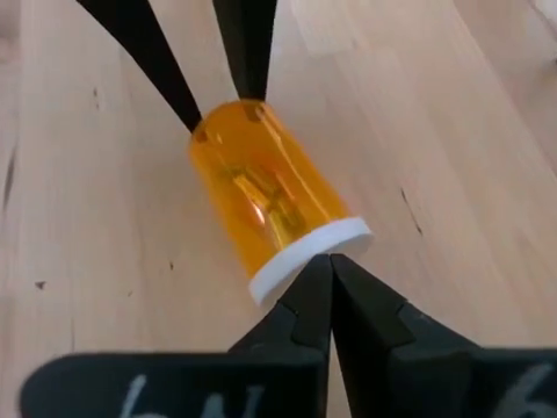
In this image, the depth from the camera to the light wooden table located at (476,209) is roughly 162 millimeters.
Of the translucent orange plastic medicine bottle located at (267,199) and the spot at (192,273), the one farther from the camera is the spot at (192,273).
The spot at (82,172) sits 170 millimeters from the camera.
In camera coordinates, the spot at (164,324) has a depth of 144 millimeters.
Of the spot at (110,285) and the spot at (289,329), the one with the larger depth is the spot at (110,285).
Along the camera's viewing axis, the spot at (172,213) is 162 millimeters out.
